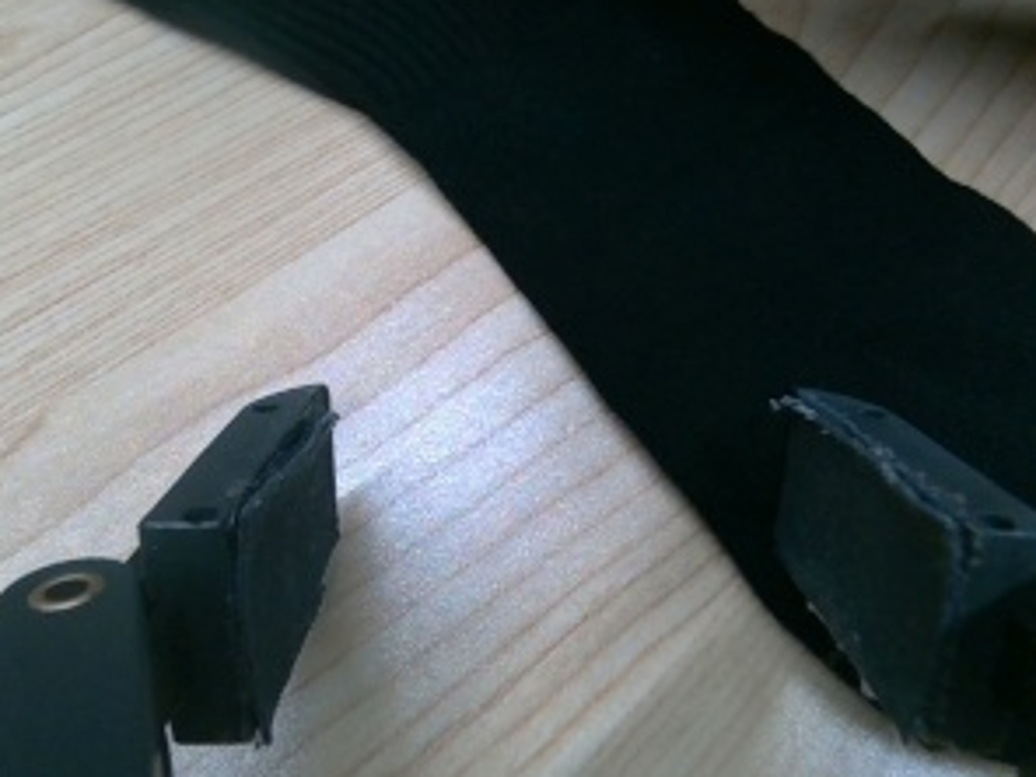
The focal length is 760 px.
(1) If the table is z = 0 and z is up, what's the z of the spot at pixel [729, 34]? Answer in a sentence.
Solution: Relative to the table, the height of the spot at pixel [729, 34] is 0.0 inches.
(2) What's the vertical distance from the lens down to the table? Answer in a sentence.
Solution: The lens's height over the table is 4.0 inches.
